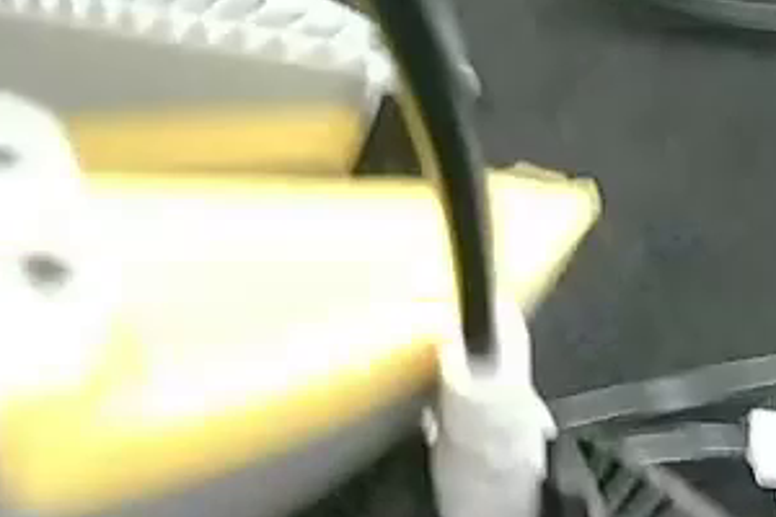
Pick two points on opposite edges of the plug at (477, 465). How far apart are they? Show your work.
True span ≈ 1.2 cm
Edge pixels: (430, 465), (547, 465)
Apparent span = 547 − 430 = 117 px
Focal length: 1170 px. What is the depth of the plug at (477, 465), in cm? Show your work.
Distance from the camera = focal length × true span / apparent span = 1170 × 1.2 / 117 = 12.0 cm
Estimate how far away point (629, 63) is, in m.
0.309
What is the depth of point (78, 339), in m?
0.075
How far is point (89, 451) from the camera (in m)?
0.075
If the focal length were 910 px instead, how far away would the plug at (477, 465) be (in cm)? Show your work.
Distance from the camera = focal length × true span / apparent span = 910 × 1.2 / 117 = 9.3 cm
